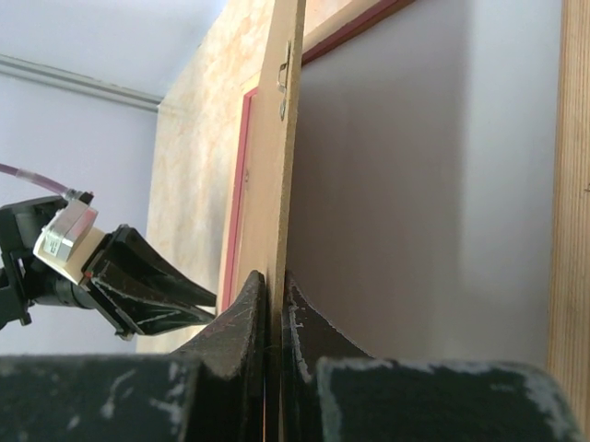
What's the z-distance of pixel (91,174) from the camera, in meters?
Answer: 0.843 meters
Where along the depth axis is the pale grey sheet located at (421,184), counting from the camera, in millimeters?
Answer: 226 millimeters
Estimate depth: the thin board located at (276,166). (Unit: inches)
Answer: 5.3 inches
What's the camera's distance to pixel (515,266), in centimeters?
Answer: 17.5 centimeters
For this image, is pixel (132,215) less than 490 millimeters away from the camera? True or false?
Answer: false
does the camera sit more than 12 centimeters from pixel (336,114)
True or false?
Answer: true
